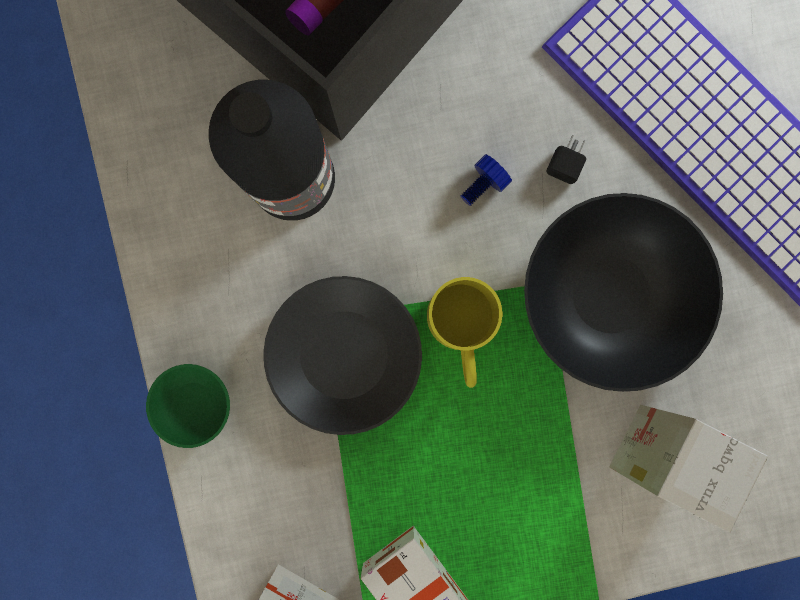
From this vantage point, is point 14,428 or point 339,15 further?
point 14,428

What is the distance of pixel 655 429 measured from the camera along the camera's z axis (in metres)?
0.988

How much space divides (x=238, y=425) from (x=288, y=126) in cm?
37.6

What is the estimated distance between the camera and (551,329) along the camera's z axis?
1.065 metres

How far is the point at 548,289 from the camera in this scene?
1.074 metres

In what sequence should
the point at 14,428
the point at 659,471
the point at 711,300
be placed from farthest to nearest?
the point at 14,428 → the point at 711,300 → the point at 659,471

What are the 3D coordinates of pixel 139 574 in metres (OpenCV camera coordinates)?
(-0.470, 0.496, 1.943)

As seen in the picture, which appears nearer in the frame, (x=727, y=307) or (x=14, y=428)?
(x=727, y=307)

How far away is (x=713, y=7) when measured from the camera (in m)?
1.106

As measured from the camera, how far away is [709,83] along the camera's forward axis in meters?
1.086

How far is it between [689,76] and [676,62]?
1.9 cm

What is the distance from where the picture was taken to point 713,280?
1.037m

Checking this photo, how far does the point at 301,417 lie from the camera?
41.93 inches

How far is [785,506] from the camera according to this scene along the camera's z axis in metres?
1.085

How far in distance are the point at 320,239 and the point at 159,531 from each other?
1038 mm

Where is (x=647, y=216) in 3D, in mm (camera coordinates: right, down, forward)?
(243, -82, 1058)

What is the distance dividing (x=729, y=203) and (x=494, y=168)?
0.241 meters
